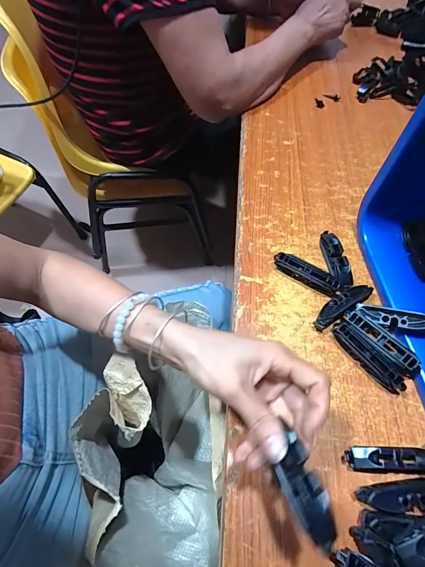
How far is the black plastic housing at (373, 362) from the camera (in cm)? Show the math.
Edges: (335, 325), (400, 392)
Real size ≈ 9.4 cm
Size in pixels = √((400 − 335)² + (392 − 325)²) = 93 px
Focal length ≈ 320 px
Depth = focal length × real size ÷ size in pixels = 320 × 9.4 ÷ 93 = 32.3 cm
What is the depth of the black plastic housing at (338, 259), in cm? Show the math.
Edges: (325, 231), (346, 287)
Real size ≈ 7.1 cm
Size in pixels = √((346 − 325)² + (287 − 231)²) = 60 px
Depth = focal length × real size ÷ size in pixels = 320 × 7.1 ÷ 60 = 37.9 cm
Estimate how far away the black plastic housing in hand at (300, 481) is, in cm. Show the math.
Edges: (284, 424), (330, 554)
Real size ≈ 8.6 cm
Size in pixels = √((330 − 284)² + (554 − 424)²) = 138 px
Depth = focal length × real size ÷ size in pixels = 320 × 8.6 ÷ 138 = 19.9 cm
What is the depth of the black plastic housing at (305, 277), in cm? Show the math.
Edges: (273, 257), (341, 290)
Real size ≈ 8.6 cm
Size in pixels = √((341 − 273)² + (290 − 257)²) = 76 px
Depth = focal length × real size ÷ size in pixels = 320 × 8.6 ÷ 76 = 36.2 cm
